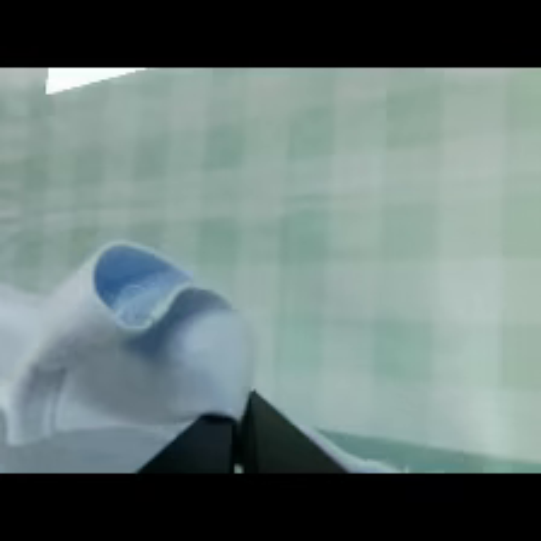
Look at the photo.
The depth of the spot at pixel (416, 249) is thirty-eight centimetres.
The nearer to the camera, of the spot at pixel (85, 223) and the spot at pixel (332, 433), is the spot at pixel (332, 433).
Measured point to point, the spot at pixel (411, 433) and the spot at pixel (498, 300) are ten centimetres apart.
Along the camera's viewing axis, the spot at pixel (498, 300) is thirty-five centimetres out.
